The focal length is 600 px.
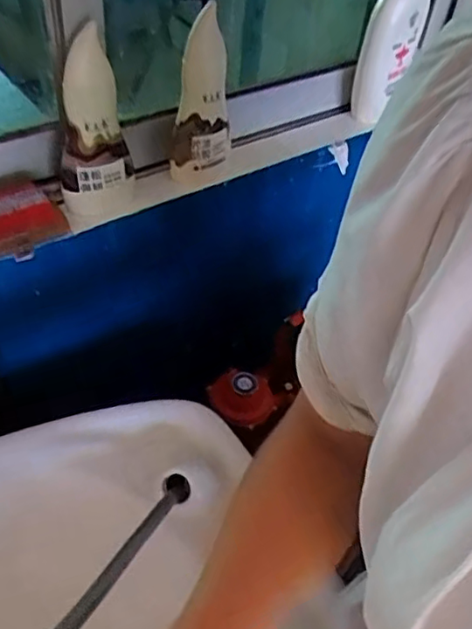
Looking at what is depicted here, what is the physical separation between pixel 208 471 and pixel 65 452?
0.481 ft

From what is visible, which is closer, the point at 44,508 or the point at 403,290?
the point at 403,290

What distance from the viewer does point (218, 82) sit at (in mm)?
626

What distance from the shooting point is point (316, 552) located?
37.2cm

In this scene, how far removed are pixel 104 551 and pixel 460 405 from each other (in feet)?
1.51

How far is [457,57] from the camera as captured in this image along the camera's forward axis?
21.7 centimetres

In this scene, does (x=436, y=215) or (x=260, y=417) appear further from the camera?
(x=260, y=417)

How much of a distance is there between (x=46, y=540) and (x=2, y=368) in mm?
200

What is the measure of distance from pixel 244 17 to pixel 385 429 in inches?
89.11

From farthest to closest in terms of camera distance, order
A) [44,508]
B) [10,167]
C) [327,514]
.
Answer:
1. [10,167]
2. [44,508]
3. [327,514]

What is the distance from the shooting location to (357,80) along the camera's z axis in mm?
771

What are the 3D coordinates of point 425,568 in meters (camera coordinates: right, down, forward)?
(0.075, 0.101, 0.239)

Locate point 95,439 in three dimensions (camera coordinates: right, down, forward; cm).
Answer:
(-14.5, 12.9, 61.5)

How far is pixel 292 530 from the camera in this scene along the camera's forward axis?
0.37 meters

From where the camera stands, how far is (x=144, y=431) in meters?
0.62

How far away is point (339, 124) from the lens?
0.82 metres

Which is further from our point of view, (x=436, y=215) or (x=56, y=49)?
(x=56, y=49)

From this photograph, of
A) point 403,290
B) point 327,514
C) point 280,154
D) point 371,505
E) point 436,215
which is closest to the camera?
point 436,215

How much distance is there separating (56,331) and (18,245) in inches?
5.60

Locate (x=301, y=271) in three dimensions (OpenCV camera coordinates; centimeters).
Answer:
(9.9, -6.6, 91.4)

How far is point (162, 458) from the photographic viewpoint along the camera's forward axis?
0.62 meters

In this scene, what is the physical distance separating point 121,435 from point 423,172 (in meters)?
0.48

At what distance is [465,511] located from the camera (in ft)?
0.75
